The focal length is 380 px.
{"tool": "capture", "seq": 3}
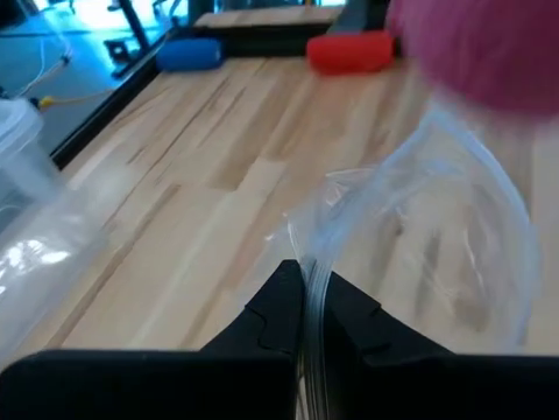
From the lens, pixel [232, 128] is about 19 inches away.
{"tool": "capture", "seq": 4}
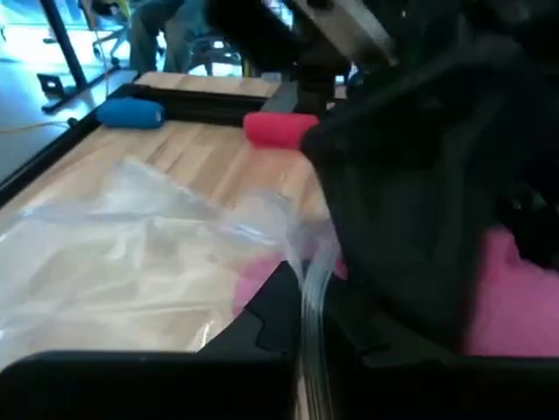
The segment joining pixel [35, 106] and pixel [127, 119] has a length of 113 inches.
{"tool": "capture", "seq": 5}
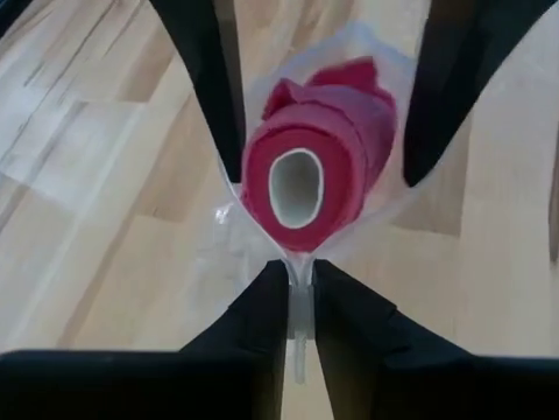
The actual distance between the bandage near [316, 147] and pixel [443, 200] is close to 7 inches.
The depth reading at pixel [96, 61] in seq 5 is 16 inches.
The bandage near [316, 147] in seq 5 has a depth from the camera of 4 inches.
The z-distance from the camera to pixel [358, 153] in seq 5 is 4 inches.
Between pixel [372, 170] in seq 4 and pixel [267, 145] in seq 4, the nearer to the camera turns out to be pixel [372, 170] in seq 4.
